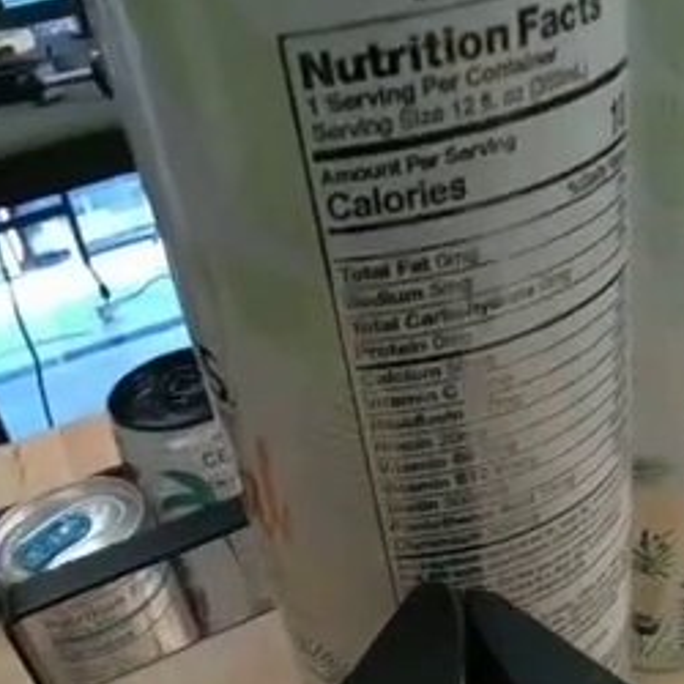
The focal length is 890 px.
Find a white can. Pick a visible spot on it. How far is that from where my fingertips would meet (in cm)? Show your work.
Where the fingertips would meet: at (481, 618), depth ≈ 10.9 cm
White can: at (373, 121), depth ≈ 7.8 cm
Forward = object depth - fingertip depth = 7.8 - 10.9 = -3.1 cm
Right of the fingertips ≈ -1.2 cm
Down from the fingertips ≈ -4.9 cm
Total distance = √(forward² + right² + down²) = √((-3.1)² + (-1.2)² + (-4.9)²) = 5.9 cm
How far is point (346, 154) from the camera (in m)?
0.080
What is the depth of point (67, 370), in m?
2.616
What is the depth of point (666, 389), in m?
0.150
